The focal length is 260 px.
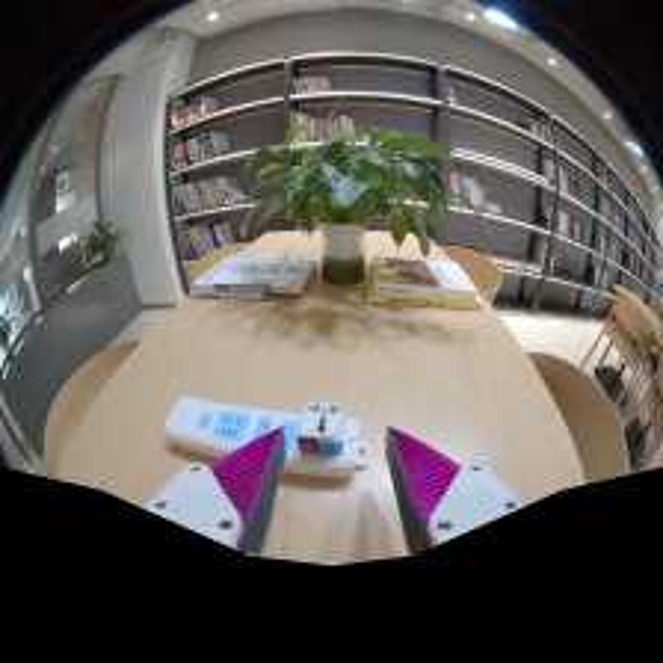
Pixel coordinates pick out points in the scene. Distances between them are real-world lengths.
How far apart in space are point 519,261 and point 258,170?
89.41 inches

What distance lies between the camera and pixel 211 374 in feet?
1.046

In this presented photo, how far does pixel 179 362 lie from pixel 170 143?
218.7 cm

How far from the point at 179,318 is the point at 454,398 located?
48.8cm

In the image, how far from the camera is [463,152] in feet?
4.122

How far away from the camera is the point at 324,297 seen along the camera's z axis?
0.492 m

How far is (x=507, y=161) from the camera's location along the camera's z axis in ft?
4.573

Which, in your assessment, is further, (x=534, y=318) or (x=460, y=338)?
(x=534, y=318)

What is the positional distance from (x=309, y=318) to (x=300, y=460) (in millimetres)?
271

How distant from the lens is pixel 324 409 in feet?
0.670

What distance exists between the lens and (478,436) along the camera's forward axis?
0.228 m

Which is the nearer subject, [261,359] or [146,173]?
[261,359]

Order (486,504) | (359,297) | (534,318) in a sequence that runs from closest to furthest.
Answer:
(486,504) → (359,297) → (534,318)

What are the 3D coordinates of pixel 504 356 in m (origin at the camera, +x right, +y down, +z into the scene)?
(0.265, 0.040, 0.332)

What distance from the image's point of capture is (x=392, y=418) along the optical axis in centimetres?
26.0

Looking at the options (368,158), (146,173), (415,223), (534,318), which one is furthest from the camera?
(534,318)

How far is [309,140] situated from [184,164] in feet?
3.436

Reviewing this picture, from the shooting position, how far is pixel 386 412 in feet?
0.875

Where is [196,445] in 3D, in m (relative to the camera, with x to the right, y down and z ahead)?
(-0.128, 0.109, 0.204)

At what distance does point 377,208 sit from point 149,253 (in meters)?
2.211

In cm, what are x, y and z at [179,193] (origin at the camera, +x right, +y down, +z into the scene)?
(-128.5, -115.0, 165.9)

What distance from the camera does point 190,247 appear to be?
1.970 m

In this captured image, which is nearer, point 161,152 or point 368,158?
point 368,158
